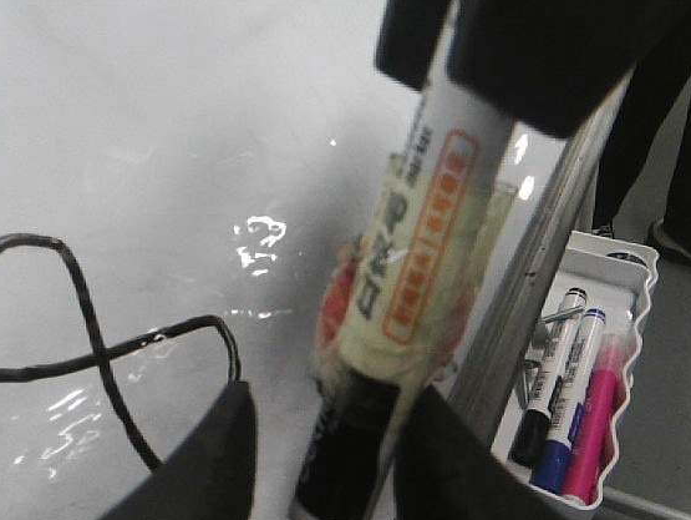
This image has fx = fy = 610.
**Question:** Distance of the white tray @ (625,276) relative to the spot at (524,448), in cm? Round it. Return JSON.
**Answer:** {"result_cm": 18}

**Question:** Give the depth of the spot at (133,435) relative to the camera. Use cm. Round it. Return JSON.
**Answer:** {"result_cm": 15}

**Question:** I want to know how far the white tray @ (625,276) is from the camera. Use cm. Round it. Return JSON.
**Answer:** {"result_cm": 48}

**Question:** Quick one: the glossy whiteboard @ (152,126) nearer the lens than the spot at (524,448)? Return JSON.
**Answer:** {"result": true}

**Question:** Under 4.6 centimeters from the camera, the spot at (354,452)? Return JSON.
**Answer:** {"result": false}

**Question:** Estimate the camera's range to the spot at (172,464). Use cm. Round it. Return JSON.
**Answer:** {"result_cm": 8}

